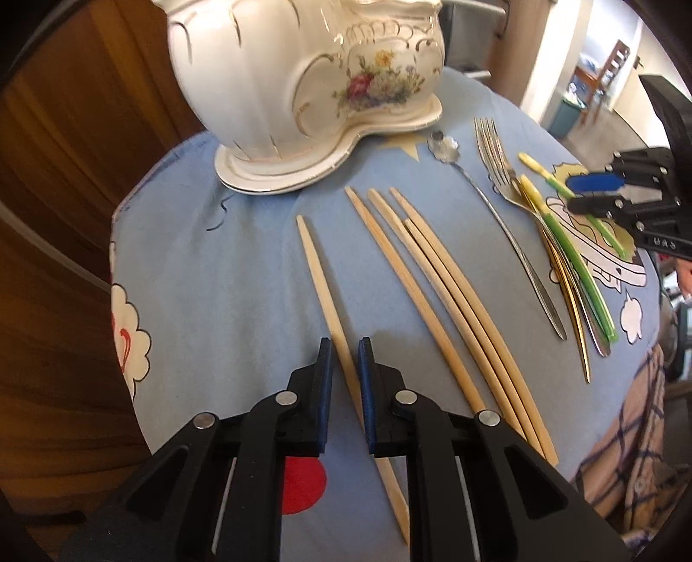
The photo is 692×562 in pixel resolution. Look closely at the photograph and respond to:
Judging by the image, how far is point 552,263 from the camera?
138 millimetres

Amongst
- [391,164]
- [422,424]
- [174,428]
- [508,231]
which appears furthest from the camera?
[391,164]

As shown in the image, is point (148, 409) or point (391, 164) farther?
point (391, 164)

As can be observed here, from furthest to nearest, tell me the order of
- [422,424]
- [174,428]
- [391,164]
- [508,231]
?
[391,164], [508,231], [174,428], [422,424]

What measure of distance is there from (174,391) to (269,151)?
0.145 meters

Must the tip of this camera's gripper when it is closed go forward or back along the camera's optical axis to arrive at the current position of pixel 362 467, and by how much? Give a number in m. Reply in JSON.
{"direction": "back", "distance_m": 0.027}

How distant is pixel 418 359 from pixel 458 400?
0.100ft

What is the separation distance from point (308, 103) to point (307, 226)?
7.2 cm

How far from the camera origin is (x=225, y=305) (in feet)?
0.440

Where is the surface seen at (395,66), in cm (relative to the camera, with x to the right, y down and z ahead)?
(3.0, -12.5, 11.4)

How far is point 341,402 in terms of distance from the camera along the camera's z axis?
11.7 cm

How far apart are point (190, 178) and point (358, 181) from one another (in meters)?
0.132

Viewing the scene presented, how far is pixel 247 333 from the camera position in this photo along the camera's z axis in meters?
0.128

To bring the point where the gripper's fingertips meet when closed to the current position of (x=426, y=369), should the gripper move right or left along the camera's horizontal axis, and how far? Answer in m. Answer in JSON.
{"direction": "right", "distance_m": 0.041}

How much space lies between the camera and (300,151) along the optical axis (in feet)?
0.457

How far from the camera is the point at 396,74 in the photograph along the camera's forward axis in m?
0.119

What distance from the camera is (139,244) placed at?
15.1 centimetres

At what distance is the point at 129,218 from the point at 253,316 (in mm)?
149

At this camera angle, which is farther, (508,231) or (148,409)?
(508,231)

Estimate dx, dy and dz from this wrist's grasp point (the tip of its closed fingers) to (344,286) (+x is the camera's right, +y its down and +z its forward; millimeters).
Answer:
(1, -33, 8)

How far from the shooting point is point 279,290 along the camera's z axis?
138 mm

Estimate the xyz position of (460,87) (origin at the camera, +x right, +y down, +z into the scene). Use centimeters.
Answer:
(13.5, -22.5, 22.2)

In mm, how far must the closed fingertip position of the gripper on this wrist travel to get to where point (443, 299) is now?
59

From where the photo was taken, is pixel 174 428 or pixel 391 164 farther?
pixel 391 164

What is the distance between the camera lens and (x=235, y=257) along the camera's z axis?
14.6 cm

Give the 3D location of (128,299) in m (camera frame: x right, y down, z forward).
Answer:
(-0.148, 0.011, 0.140)

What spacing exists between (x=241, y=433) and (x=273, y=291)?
83 millimetres
